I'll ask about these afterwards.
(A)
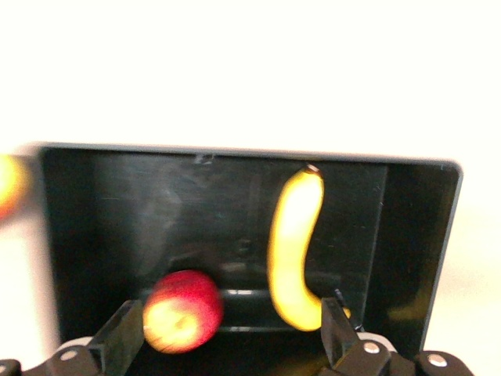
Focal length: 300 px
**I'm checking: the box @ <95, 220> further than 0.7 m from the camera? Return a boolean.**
False

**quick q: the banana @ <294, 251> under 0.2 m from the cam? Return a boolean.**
False

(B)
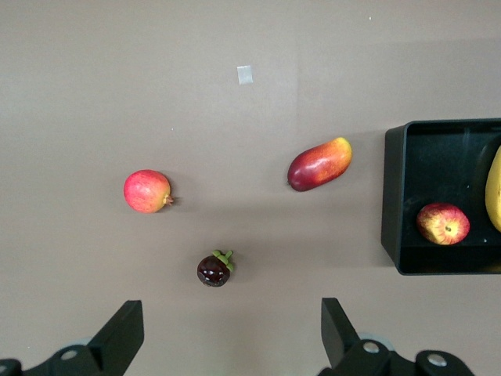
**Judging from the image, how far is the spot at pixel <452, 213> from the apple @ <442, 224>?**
Estimated: 0.024 m.

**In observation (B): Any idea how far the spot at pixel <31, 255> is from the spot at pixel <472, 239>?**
It comes to 0.871 m.

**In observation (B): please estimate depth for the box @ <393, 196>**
0.502 m from the camera.

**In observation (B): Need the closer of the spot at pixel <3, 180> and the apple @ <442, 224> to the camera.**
The closer one is the apple @ <442, 224>.

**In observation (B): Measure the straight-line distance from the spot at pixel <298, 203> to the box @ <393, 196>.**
Around 0.164 m, point to point.

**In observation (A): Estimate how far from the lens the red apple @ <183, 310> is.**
Close to 0.281 m.

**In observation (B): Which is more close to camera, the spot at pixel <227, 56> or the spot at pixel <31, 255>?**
I'd say the spot at pixel <227, 56>.

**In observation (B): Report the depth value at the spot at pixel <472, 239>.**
That's 0.564 m.

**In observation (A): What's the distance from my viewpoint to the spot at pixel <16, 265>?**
Roughly 0.324 m from the viewpoint.

